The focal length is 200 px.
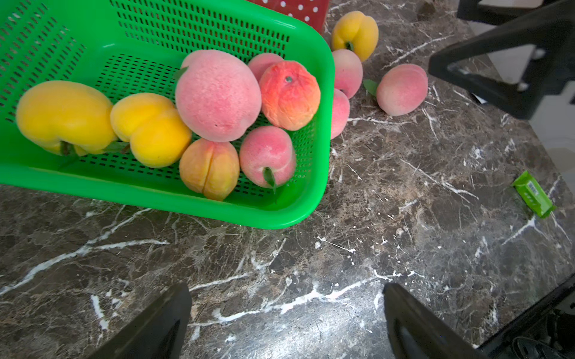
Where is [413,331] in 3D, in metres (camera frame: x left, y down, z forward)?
(-0.047, 0.053, 0.075)

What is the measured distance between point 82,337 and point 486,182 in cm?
67.3

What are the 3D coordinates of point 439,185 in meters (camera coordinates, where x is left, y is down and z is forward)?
(-0.289, 0.011, 0.378)

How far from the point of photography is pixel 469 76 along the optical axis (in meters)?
0.163

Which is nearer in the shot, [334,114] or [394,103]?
[334,114]

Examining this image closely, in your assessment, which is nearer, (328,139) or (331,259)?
(328,139)

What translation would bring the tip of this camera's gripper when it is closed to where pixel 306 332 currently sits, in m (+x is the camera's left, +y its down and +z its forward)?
(-0.028, 0.141, 0.172)

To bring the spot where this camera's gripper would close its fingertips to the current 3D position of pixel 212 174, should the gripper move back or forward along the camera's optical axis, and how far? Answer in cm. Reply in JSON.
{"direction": "forward", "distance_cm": 12.9}

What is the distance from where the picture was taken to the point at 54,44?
250 millimetres

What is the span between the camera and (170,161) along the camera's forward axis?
0.240 m

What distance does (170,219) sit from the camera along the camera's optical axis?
268 mm

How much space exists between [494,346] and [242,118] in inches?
19.41

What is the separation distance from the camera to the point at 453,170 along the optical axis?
0.395 meters

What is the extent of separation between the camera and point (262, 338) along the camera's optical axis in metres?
0.255

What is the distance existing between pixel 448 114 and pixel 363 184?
27.4 centimetres

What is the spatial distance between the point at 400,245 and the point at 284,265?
19.5 centimetres

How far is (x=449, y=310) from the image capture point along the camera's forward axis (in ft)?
1.041

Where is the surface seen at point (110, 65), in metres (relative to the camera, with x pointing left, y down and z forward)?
(0.262, -0.161, 0.302)

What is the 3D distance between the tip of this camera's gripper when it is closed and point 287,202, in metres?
0.145

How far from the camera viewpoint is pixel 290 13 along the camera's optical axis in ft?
0.910

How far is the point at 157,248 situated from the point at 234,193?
11.6cm

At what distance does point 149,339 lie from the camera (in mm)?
67

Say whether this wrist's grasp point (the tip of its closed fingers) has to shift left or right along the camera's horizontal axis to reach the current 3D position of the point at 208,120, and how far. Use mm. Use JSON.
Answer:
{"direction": "left", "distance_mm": 72}

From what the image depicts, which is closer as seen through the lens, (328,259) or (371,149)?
(328,259)

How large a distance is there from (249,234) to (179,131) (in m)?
0.153
